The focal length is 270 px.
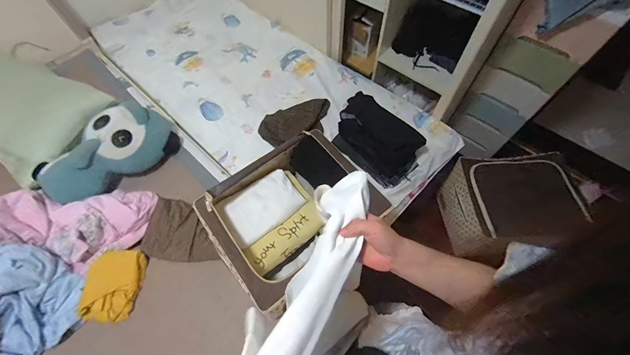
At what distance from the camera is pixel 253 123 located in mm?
1314

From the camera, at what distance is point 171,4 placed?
1.830 metres

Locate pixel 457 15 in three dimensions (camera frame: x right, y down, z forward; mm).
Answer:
(559, -635, 1077)

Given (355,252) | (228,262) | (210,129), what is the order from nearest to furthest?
(355,252) < (228,262) < (210,129)

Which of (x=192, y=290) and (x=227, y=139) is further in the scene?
(x=227, y=139)

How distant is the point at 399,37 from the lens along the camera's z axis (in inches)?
57.95

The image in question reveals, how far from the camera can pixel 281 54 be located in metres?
1.521

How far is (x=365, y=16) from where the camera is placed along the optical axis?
56.50 inches

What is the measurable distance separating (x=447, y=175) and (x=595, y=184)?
3.203 feet

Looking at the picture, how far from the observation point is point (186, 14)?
1.722 meters

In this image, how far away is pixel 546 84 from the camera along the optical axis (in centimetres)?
119.3

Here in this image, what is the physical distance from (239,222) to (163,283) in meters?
0.410

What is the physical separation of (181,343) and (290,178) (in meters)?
0.689

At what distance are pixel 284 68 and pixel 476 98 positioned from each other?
98.8 cm

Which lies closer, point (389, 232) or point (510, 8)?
point (389, 232)

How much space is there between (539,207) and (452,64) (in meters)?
0.815

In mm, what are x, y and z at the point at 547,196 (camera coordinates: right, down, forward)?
(1112, 93, 1311)

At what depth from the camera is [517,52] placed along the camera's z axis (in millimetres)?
1140

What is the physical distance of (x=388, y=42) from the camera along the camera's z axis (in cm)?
143.5

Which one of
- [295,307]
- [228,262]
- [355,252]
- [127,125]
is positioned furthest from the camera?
[127,125]

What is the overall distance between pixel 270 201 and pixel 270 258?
18.9 centimetres

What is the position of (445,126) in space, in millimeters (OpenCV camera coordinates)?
(601, -232, 1263)

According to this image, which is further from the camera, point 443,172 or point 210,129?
point 443,172
